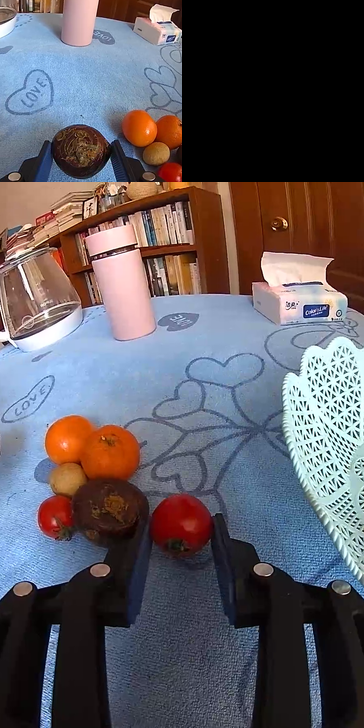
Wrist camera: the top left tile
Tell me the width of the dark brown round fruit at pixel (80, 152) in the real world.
About 0.038 metres.
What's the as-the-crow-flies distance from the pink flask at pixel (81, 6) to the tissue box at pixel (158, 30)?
Just about 0.217 metres.
